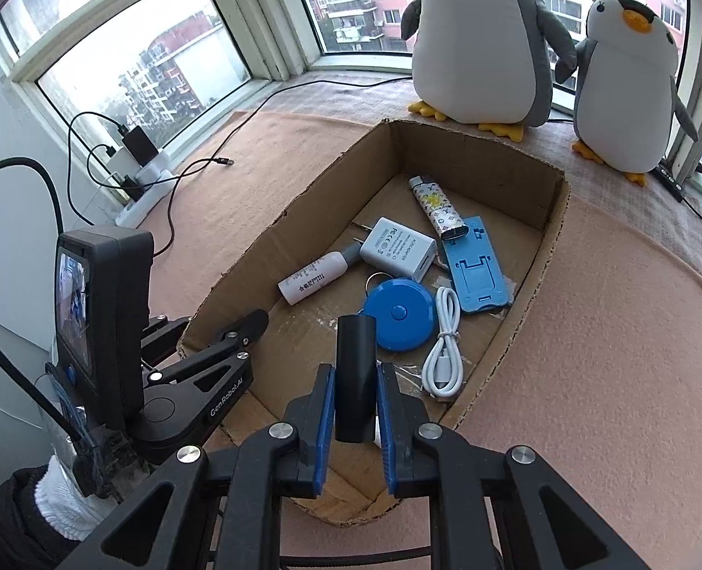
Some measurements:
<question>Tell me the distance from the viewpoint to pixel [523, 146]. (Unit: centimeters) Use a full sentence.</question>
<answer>The z-distance from the camera to pixel [523, 146] is 28 centimeters.</answer>
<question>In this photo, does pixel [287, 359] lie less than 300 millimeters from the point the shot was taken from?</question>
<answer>yes</answer>
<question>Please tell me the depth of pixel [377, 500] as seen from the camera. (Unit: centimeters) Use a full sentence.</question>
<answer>Measured from the camera, pixel [377, 500] is 15 centimeters away.</answer>
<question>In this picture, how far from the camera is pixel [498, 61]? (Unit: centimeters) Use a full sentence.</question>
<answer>The camera is separated from pixel [498, 61] by 23 centimeters.</answer>
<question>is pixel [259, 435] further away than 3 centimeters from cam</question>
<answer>yes</answer>
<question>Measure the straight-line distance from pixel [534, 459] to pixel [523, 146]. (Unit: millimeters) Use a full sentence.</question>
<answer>The distance of pixel [534, 459] from pixel [523, 146] is about 337 millimeters.</answer>
